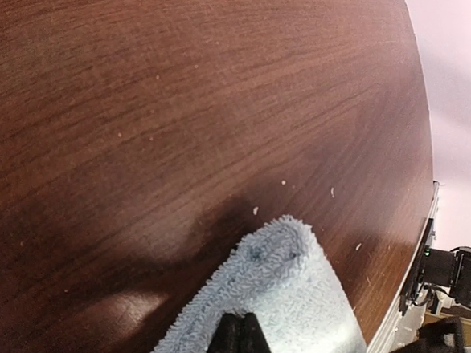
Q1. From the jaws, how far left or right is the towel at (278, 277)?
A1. Right: 15 mm.

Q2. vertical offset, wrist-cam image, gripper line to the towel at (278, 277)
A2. Up: 15 mm.

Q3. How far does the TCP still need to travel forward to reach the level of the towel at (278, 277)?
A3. 12 mm.

